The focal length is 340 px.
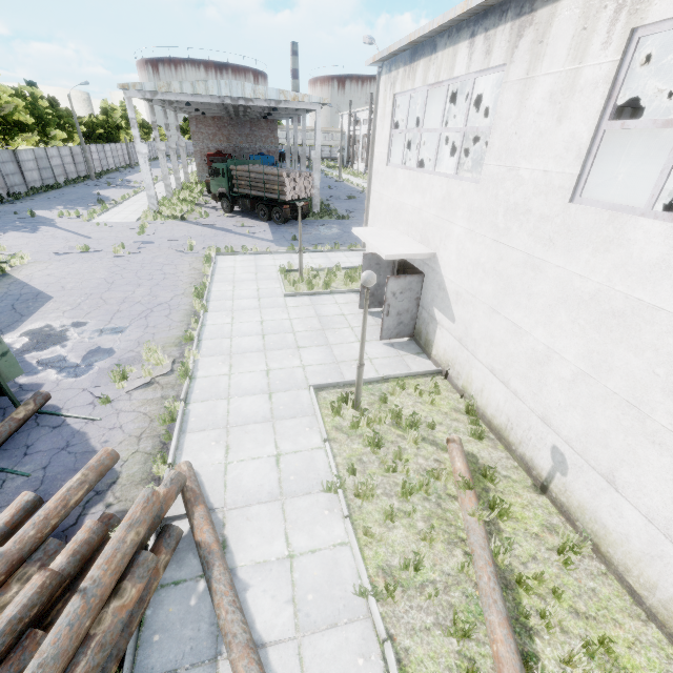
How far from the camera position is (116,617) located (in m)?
3.97

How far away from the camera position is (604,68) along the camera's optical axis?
4.66 m

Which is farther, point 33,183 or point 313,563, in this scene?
point 33,183

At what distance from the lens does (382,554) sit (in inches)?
209

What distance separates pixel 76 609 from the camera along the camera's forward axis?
376 centimetres

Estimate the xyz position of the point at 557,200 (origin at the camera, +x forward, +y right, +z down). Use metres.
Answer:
(5.54, 3.64, -2.24)

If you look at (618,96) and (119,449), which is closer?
(618,96)

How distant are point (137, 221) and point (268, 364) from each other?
21.3 metres

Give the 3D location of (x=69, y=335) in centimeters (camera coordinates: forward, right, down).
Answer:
(1054, -835, -2)

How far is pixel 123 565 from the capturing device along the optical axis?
4270mm

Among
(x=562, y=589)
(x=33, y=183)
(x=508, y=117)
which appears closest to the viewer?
(x=562, y=589)

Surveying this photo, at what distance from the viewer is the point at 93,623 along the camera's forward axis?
3.87 m

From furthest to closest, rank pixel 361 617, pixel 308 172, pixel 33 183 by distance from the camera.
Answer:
pixel 33 183 > pixel 308 172 > pixel 361 617

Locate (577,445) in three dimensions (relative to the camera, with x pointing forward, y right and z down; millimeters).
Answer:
(5570, 3995, 1802)

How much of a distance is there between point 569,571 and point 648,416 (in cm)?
271

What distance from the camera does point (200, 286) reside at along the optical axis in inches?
539

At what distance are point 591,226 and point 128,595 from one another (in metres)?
8.06

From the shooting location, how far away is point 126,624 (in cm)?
419

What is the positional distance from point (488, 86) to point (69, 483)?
16.8 meters

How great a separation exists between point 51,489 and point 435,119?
15663mm

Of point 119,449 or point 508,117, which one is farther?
point 119,449

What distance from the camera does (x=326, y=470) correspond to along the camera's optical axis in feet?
21.7

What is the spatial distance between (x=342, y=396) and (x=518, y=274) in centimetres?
471
